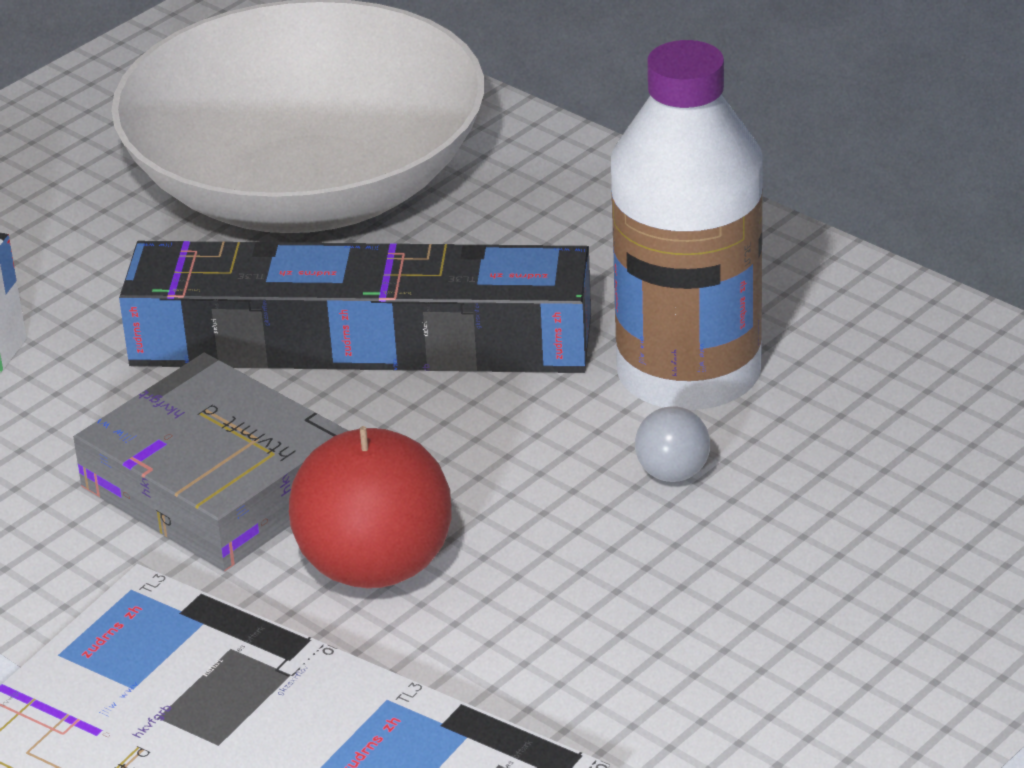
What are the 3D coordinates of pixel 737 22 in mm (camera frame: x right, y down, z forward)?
(243, -390, 3313)

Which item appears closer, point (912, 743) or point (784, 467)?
point (912, 743)

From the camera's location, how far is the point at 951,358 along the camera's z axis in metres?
1.29

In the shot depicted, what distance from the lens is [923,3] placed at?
3.33 meters

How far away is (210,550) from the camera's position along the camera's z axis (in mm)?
1204

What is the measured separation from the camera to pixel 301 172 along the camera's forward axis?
1.43 m

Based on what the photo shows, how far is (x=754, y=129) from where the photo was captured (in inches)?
123.65

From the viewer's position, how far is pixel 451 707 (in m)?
1.12

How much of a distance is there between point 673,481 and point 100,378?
0.841 feet

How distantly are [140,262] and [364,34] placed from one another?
206 millimetres

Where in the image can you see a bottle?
(687, 238)

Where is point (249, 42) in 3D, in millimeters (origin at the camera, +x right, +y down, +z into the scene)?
(-125, -162, 1460)

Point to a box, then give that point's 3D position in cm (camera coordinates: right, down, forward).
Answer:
(359,306), at (-6.4, -3.2, 128.6)

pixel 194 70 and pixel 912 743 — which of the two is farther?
pixel 194 70

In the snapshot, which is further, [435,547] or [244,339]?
[244,339]

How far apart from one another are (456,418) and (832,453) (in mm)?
157

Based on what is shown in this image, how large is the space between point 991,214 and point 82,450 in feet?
6.19

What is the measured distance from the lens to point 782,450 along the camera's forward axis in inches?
49.24

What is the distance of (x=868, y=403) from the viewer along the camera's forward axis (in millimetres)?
1273
